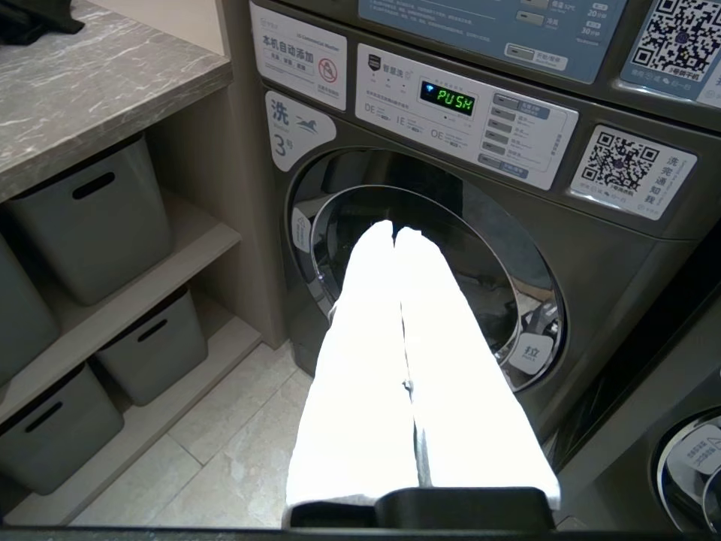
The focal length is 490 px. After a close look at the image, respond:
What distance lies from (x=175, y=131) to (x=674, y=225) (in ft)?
2.96

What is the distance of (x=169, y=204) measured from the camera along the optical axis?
115.8 cm

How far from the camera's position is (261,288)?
123.5 centimetres

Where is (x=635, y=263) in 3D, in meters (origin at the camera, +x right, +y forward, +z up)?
(0.329, 0.594, 0.008)

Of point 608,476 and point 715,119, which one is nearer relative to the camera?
point 715,119

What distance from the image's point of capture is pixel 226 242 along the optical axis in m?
1.12

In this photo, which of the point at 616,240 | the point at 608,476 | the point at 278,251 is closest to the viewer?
the point at 616,240

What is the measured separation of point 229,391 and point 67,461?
1.332 ft

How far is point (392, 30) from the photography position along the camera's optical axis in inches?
22.41

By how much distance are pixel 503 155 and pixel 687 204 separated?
0.20 m

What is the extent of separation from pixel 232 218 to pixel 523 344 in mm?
676

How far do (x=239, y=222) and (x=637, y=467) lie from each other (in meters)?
0.89

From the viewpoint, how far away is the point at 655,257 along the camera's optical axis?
1.894 feet

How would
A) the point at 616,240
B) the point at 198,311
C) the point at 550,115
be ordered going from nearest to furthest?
the point at 550,115 < the point at 616,240 < the point at 198,311

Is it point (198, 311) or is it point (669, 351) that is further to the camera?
point (198, 311)

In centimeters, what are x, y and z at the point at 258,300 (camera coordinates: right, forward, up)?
(-27.0, 129.1, -8.0)

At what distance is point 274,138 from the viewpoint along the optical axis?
82.9cm

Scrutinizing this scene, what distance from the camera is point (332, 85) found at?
0.68m

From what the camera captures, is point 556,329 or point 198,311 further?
point 198,311

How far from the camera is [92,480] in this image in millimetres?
1128

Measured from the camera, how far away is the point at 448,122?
0.60 meters

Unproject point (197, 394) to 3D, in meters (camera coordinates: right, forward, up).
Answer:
(-0.434, 1.288, -0.328)

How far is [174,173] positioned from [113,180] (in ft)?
1.02
